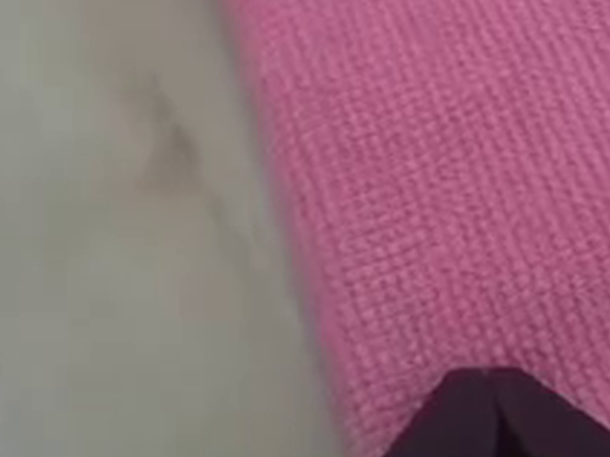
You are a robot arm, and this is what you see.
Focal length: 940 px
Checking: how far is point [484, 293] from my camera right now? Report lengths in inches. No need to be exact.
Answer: 4
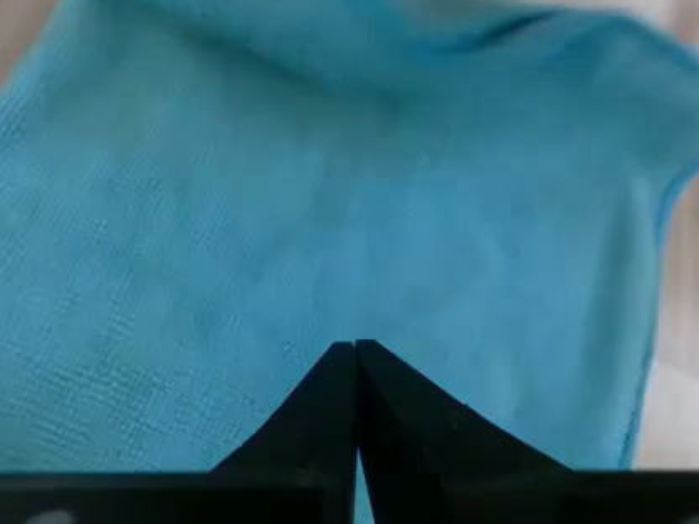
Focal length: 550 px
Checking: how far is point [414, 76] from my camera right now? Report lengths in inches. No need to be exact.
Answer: 7
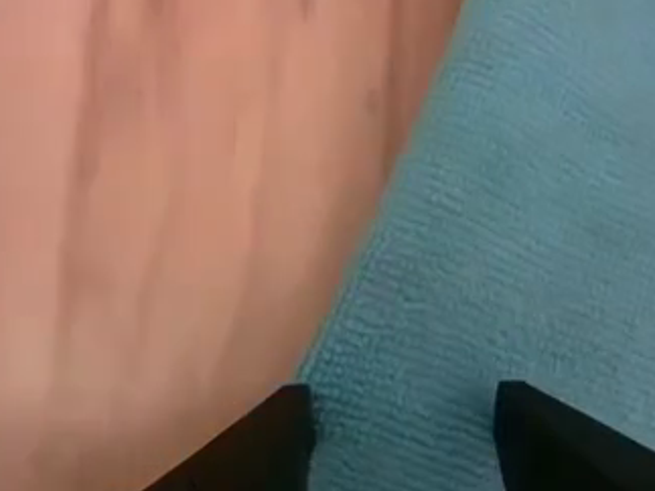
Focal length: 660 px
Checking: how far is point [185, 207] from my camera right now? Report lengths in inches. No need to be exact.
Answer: 4
